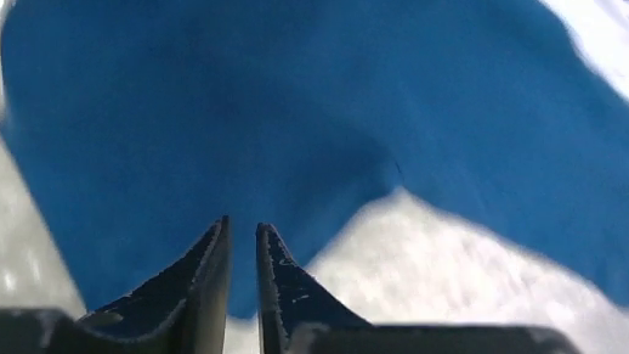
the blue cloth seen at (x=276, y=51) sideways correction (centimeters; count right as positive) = +1
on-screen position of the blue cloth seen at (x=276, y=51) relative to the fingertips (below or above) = above
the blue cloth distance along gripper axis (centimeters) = 8
